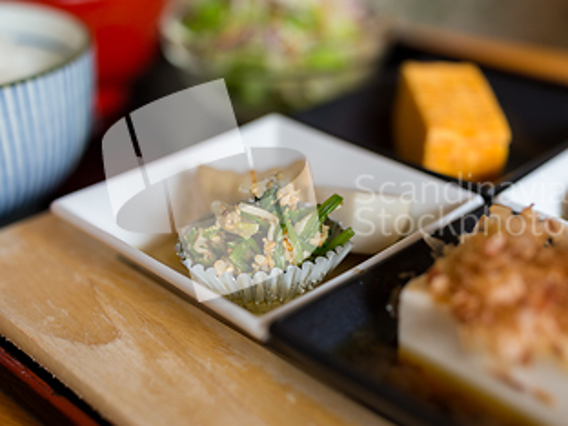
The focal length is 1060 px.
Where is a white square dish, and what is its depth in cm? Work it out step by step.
Location: (324, 173)
Edge pixels: (55, 213), (477, 195)
Span in the image = sqrt((477 - 55)^2 + (213 - 195)^2) = 422 px
Actual span: about 14.8 cm
Depth = focal length * actual span / span in the image = 1060 * 14.8 / 422 = 37.2 cm
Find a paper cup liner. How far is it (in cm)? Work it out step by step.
Location: (266, 283)
Edge pixels: (195, 281), (350, 250)
Span in the image = sqrt((350 - 195)^2 + (281 - 250)^2) = 158 px
Actual span: about 4.9 cm
Depth = focal length * actual span / span in the image = 1060 * 4.9 / 158 = 32.9 cm
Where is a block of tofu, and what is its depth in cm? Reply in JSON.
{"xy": [548, 370], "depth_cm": 26.7}
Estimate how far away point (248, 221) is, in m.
0.33
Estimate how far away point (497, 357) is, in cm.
26.8
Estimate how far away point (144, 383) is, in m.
0.30
